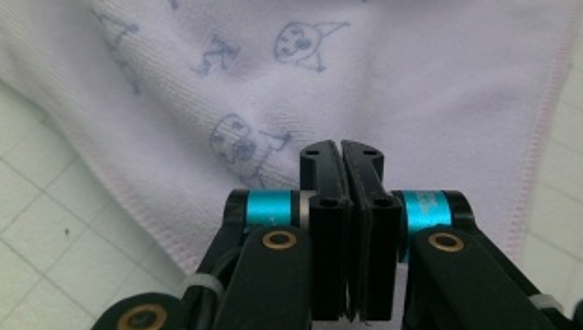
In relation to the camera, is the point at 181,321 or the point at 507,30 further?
the point at 507,30

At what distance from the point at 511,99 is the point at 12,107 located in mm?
199

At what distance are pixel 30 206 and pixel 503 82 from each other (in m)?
0.185

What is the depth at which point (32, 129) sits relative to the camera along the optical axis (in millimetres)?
158

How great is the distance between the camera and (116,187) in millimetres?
133

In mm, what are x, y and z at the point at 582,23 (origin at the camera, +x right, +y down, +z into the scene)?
(130, -63, 176)

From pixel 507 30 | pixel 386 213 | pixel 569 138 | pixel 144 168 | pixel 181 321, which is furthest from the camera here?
pixel 507 30

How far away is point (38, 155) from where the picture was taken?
0.499 ft

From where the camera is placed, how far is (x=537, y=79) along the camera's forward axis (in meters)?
0.162

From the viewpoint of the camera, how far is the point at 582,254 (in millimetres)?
130

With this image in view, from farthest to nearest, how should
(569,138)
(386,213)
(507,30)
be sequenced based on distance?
(507,30) > (569,138) > (386,213)

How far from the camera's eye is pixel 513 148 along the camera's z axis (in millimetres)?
148

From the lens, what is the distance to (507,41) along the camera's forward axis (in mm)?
171

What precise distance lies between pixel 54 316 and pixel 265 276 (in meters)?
0.098

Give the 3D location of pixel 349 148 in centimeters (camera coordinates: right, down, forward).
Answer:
(1.6, -0.5, 10.9)

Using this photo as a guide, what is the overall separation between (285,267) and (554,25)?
0.179 meters

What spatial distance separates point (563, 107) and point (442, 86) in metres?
0.048

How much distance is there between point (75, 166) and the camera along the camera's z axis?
14.7cm

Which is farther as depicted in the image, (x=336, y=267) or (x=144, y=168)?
(x=144, y=168)

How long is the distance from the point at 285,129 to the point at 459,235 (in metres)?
0.068

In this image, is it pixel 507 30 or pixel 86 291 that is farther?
pixel 507 30

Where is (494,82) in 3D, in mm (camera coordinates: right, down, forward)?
(82, -33, 161)

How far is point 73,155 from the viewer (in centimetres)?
14.8
